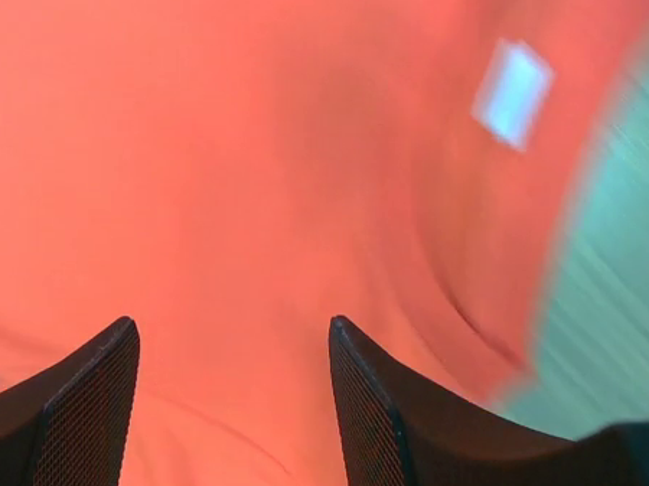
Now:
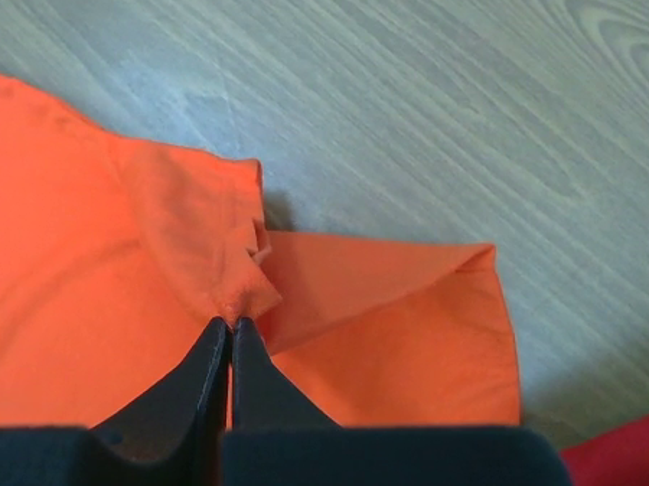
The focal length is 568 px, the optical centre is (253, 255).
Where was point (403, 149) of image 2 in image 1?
out of view
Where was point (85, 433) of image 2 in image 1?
on the gripper
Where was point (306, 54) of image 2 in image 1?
out of view
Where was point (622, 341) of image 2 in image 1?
out of view
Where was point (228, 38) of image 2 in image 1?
out of view
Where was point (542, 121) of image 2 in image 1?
out of view
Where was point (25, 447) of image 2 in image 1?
on the gripper
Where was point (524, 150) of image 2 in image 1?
out of view
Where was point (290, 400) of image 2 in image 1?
on the gripper
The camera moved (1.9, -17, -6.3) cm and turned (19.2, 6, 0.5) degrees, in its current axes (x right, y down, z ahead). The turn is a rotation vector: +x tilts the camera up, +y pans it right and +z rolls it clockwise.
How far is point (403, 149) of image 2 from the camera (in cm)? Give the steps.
Match in image 1: out of view, so can't triangulate
Estimated depth ~ 30.2 cm
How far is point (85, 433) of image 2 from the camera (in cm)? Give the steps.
Match in image 1: it moves with the camera, so can't triangulate
Estimated depth ~ 3.7 cm
